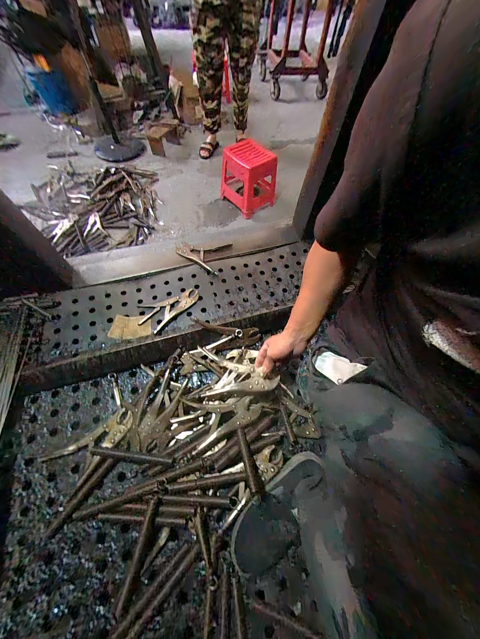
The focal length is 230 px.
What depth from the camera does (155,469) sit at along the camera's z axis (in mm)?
534

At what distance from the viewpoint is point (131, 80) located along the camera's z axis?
1647 millimetres

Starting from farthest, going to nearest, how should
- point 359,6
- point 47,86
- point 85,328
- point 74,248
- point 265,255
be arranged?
point 47,86
point 74,248
point 265,255
point 85,328
point 359,6

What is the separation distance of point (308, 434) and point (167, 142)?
2239 mm

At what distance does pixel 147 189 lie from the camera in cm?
148.3

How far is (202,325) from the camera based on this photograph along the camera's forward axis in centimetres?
68.1

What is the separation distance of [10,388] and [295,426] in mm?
777

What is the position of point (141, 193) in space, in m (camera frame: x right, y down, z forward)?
(-0.638, -0.815, 1.462)

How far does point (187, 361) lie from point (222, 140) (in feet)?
7.042

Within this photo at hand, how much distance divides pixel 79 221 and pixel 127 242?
0.307 meters

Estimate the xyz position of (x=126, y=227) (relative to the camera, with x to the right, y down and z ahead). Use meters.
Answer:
(-0.677, -0.549, 1.353)

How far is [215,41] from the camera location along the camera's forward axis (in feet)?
4.628

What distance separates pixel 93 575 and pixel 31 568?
12.8cm

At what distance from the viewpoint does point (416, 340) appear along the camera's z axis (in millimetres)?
344

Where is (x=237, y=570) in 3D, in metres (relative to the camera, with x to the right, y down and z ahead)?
(-0.006, 0.538, 0.484)

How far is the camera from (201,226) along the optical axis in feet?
4.704

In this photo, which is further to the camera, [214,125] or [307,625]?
[214,125]

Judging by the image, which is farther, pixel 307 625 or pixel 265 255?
pixel 265 255

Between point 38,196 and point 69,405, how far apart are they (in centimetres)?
150.6

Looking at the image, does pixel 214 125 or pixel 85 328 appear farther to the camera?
pixel 214 125

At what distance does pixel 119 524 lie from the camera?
0.511 metres

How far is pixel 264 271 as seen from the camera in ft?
2.875

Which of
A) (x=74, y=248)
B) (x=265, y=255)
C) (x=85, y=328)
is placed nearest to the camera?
(x=85, y=328)
